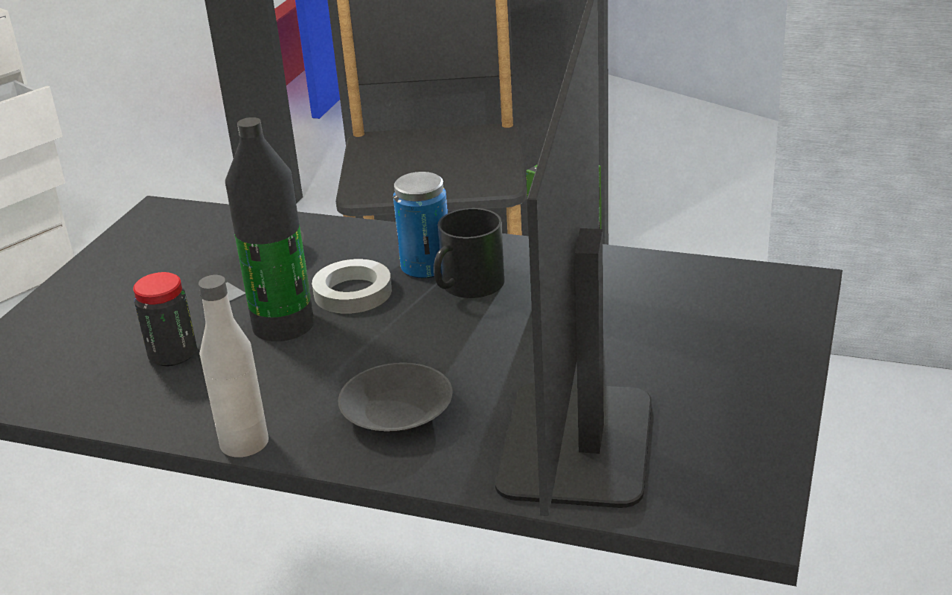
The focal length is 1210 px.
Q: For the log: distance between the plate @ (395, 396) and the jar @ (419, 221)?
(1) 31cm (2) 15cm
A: 1
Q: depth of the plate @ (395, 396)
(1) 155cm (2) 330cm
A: 1
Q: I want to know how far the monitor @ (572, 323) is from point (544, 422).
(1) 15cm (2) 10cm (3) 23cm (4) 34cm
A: 3
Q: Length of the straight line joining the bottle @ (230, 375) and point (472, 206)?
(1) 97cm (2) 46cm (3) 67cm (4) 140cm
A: 4
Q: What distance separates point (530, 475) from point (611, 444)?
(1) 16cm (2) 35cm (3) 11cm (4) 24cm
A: 3
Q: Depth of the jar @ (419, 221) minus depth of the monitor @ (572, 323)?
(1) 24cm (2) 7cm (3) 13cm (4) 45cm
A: 4
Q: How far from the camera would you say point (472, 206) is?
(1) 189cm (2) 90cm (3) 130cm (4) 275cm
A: 4
